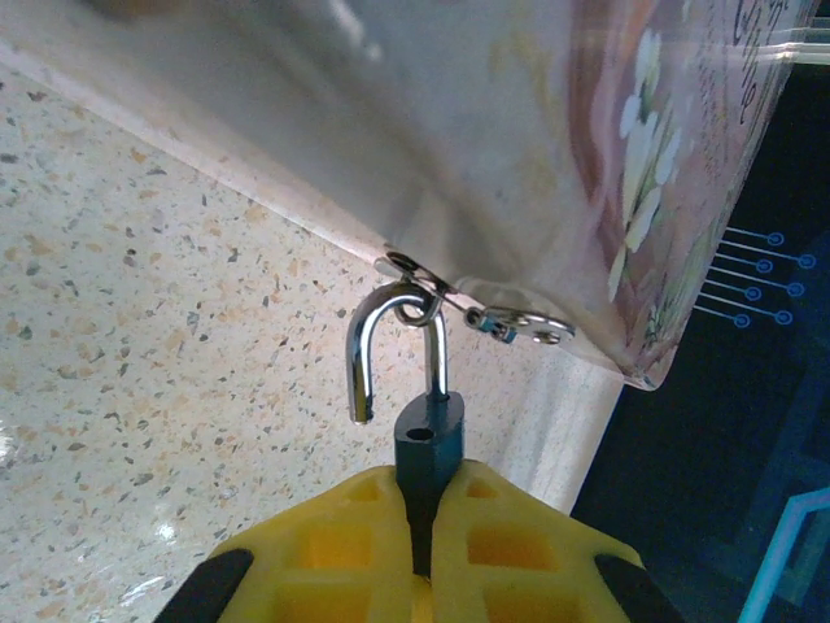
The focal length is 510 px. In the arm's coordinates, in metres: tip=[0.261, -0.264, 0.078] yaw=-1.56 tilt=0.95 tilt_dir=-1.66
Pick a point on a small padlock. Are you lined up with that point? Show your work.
Small padlock: at (429, 436)
Spot straight below the gripper: (210, 364)
Error right in the image ≈ 0.000 m
Error up in the image ≈ 0.017 m (measured parallel to the ground, though from here the point appears below the landing spot)
Image right, in the arm's axes = (cos(yaw), sin(yaw)) = (cos(-1.56), sin(-1.56)) = (0.011, -1.000)
Image up, in the arm's axes = (-sin(yaw), cos(yaw)) = (1.000, 0.011)
Move = error right × image right + error up × image up = 0.000 × (0.011, -1.000) + 0.017 × (1.000, 0.011) = (0.017, 0.000) m
Target = tip + move = (0.261, -0.264) + (0.017, 0.000) = (0.278, -0.264) m
Length of the move = √(0.017² + 0.000²) = 0.017 m
Lined up (within 0.02 m)? 0.017 < 0.02, so yes
